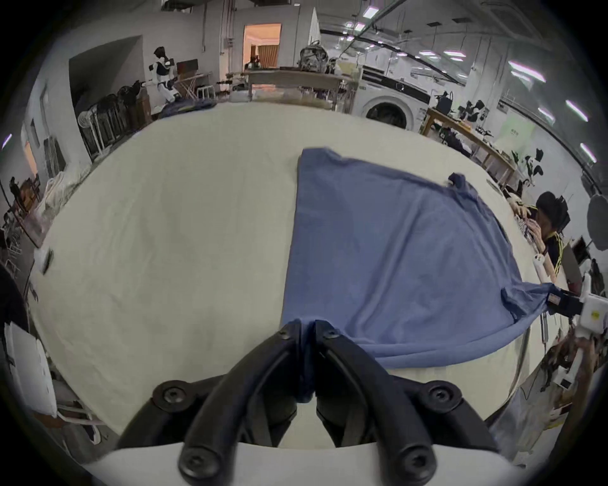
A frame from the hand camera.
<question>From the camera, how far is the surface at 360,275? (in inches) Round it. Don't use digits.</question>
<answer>Nine inches.</answer>
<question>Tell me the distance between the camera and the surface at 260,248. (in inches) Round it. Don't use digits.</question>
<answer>Nine inches.</answer>
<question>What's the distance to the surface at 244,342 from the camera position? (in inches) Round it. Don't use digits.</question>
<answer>Seven inches.</answer>
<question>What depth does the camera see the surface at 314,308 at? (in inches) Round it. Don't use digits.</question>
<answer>Eight inches.</answer>
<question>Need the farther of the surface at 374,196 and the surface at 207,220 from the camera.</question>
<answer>The surface at 374,196.</answer>
